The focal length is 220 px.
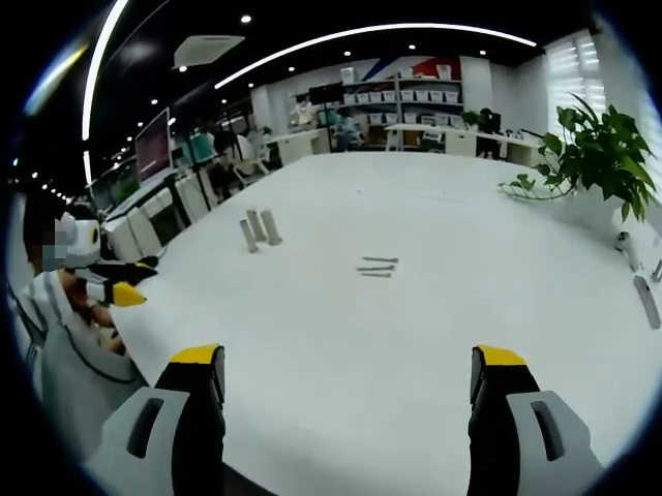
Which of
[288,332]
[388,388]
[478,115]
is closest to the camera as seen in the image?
[388,388]

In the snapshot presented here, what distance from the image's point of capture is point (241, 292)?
0.972 ft

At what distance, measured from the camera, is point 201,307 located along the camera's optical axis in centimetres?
27.8

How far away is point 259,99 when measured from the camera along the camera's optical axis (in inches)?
181.86

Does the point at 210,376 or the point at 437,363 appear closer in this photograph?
the point at 210,376

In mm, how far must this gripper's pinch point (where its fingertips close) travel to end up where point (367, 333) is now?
101

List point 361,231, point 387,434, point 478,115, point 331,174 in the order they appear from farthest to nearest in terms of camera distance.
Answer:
point 478,115
point 331,174
point 361,231
point 387,434

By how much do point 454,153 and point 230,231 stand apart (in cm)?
280.6

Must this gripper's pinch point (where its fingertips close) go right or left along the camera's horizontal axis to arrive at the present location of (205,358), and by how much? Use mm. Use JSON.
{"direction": "left", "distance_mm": 67}

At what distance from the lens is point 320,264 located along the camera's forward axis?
330 millimetres

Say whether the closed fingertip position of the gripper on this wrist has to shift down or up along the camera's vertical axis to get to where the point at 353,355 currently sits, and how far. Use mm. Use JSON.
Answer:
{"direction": "down", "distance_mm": 40}

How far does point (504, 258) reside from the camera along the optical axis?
277mm

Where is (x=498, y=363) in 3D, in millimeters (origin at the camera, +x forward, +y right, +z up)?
(68, 68, -48)

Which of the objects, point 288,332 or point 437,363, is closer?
point 437,363

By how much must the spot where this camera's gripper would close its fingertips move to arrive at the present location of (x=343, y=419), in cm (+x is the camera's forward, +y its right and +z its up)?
(2.3, -0.2, -8.0)

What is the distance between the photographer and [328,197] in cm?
55.1

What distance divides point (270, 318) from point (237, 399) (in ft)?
0.360

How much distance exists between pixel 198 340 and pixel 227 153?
233.9 centimetres

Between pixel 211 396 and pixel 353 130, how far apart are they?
15.278ft

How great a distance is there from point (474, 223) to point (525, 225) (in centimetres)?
13.5

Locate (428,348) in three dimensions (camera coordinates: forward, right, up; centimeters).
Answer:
(19.3, 8.7, -9.6)

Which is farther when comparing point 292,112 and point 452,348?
point 292,112

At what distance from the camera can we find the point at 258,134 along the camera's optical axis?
7.925ft

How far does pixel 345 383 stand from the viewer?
177 millimetres

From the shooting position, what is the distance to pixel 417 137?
13.708ft

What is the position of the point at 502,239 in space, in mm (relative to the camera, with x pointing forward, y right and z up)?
(317, 288, 25)

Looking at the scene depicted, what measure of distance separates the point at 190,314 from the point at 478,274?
0.422 metres
